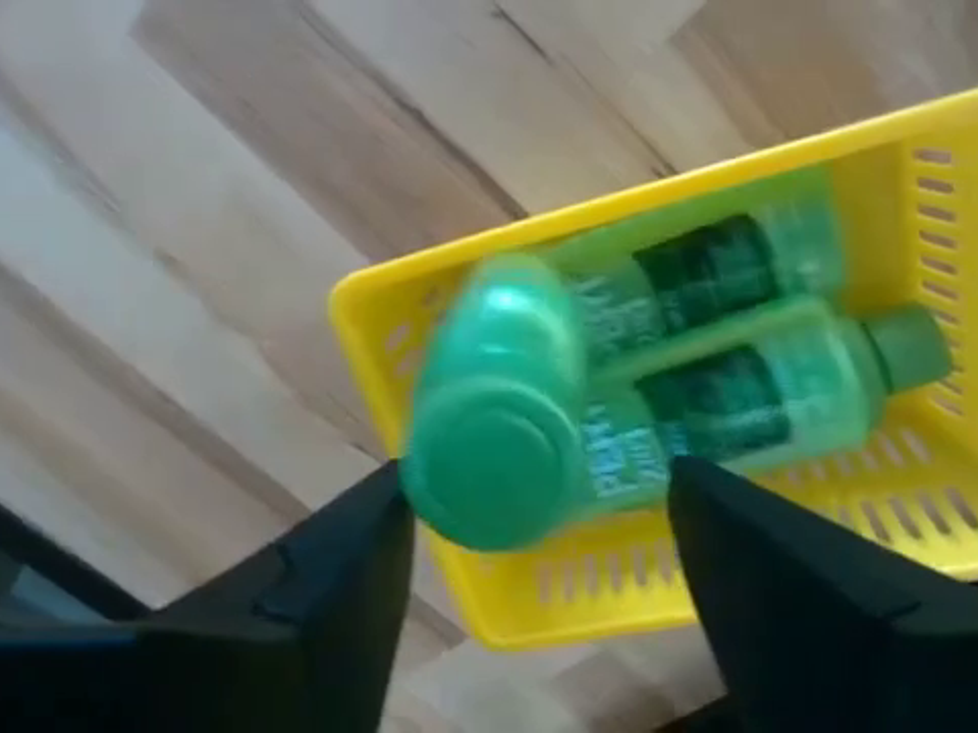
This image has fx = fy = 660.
Which way is the green mini bottle seen at (500, 438) from the hand, and how far along each of the hand's axes?
Answer: left: 0.9 cm, up: 1.6 cm, back: 1.8 cm
I'm trying to aim at the yellow bin seen at (968, 141) — tell me the sideways and up/down shift.
A. right: 9.3 cm, up: 5.1 cm
B. left: 9.3 cm, down: 5.1 cm
C. right: 9.3 cm, down: 5.1 cm
D. left: 9.3 cm, up: 5.1 cm
Answer: A
How much distance separates the camera from the yellow bin seen at (968, 141)?
A. 6.5 cm
B. 14.2 cm
C. 31.2 cm
Answer: B
